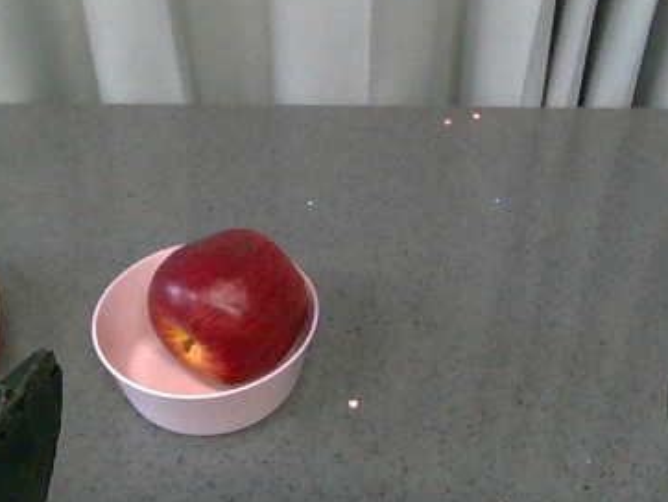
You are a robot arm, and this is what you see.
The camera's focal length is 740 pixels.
Input: Which one is deeper in the image, the spot at [491, 405] or the spot at [11, 65]?
(A) the spot at [11, 65]
(B) the spot at [491, 405]
Output: A
Input: By how much does the camera's distance to the spot at [69, 183] exceed its distance to the spot at [556, 270]?
(A) 0.08 meters
(B) 0.18 meters
Output: A
Input: Where along the depth axis is the spot at [135, 270], counting from the camera?
(A) 0.26 meters
(B) 0.42 meters
Output: B
Input: Along the viewing direction, how far away is the spot at [480, 386]?
(A) 0.60 meters
(B) 0.85 meters
(C) 0.42 meters
(D) 1.20 meters
Output: C
